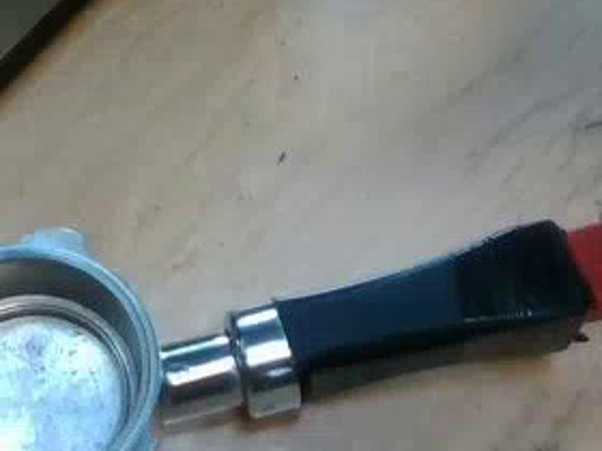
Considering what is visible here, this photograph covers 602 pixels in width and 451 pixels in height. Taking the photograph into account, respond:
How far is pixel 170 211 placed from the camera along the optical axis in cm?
33.9

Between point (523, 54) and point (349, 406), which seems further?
point (523, 54)

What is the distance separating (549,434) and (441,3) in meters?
0.135

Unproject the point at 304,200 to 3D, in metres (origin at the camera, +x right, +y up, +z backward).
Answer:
(0.001, 0.006, -0.345)

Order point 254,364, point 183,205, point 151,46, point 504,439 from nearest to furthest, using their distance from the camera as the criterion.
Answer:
point 254,364, point 504,439, point 183,205, point 151,46

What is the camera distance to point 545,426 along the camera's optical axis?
316 millimetres

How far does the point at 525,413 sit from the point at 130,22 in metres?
0.154

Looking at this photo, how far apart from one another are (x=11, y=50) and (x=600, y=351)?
166 millimetres

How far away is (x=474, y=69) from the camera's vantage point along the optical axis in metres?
0.374

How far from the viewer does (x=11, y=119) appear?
35.0 centimetres

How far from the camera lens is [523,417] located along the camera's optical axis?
0.317 meters

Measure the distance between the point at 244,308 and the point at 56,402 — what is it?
6.2 cm

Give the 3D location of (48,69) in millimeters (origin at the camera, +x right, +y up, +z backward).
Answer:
(-69, 43, -360)

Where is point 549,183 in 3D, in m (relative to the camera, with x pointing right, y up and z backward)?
(0.065, 0.011, -0.355)

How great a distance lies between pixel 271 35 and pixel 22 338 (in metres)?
0.128

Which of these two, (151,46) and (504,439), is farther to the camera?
(151,46)

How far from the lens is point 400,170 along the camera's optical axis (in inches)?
13.91

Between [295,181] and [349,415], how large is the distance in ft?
0.226

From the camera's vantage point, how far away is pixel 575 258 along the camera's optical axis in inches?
12.12

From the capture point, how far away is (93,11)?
37.2 cm

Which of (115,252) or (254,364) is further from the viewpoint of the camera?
(115,252)

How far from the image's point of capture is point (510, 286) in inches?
11.91

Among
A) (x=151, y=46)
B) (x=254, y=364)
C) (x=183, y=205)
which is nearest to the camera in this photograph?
(x=254, y=364)
